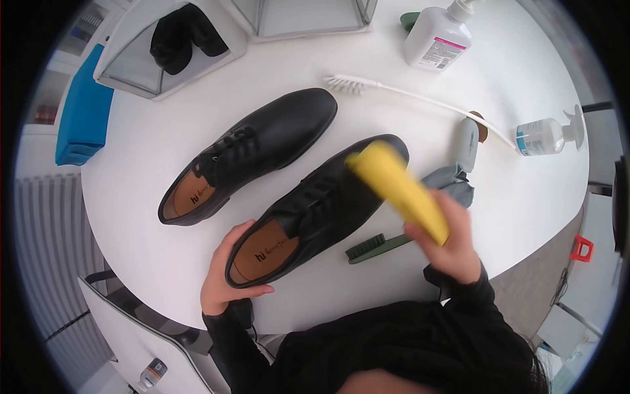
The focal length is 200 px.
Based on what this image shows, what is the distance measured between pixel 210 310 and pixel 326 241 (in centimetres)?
22.1

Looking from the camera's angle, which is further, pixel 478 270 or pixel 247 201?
pixel 247 201

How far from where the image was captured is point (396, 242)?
0.276 m

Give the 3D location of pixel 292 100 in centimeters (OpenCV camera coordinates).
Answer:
(-4.0, -14.2, 24.1)

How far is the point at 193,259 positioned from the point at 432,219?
40.8cm

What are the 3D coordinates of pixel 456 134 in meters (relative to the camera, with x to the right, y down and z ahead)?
(0.227, -0.123, 0.270)

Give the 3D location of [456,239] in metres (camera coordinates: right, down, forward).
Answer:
(0.142, 0.035, 0.178)

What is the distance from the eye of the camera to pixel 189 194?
25.4 cm

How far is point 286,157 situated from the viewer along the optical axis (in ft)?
0.846

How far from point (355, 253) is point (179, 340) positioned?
0.626m

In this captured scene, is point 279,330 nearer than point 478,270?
No

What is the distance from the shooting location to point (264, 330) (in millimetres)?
333

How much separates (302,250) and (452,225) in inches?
6.59

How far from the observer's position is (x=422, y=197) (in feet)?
0.568

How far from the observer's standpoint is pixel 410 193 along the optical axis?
0.173 m

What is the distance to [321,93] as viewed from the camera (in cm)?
25.2

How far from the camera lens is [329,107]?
9.89 inches

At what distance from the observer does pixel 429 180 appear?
0.890 feet

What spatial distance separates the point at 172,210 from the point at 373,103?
35.2 centimetres

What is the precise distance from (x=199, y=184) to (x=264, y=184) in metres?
0.102
